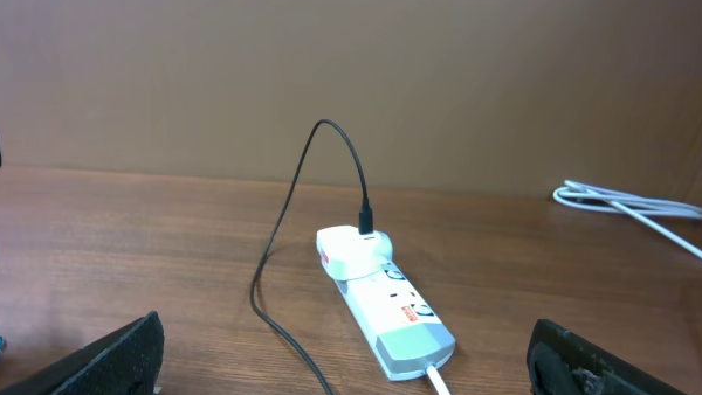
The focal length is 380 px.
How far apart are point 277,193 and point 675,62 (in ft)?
1.99

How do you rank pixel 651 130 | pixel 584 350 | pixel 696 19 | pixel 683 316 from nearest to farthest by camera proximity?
pixel 584 350, pixel 683 316, pixel 696 19, pixel 651 130

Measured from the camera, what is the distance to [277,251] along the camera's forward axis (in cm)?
45.7

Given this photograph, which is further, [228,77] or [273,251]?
[228,77]

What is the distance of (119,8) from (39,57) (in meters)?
0.16

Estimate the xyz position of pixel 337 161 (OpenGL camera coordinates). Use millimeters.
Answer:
(-22, 59, -629)

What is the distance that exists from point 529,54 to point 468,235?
275 millimetres

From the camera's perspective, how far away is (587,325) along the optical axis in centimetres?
36.6

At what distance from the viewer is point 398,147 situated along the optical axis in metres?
0.61

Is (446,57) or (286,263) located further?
(446,57)

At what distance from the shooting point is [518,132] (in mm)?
592

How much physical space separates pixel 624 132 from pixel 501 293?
37.5cm

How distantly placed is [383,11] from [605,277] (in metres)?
0.44

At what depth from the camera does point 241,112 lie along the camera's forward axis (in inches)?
23.70

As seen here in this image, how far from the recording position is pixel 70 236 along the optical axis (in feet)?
1.52

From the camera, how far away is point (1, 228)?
47.4cm

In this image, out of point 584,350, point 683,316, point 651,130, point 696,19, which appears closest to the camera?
point 584,350

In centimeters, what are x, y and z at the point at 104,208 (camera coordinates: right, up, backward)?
(-35.0, -1.6, -53.1)

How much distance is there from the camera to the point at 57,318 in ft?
1.11

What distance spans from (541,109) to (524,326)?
35.6 cm

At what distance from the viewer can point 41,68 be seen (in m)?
0.59

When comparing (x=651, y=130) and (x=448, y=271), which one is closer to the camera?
(x=448, y=271)

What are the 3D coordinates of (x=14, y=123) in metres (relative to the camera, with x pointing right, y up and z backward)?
(-0.570, 0.126, -0.629)
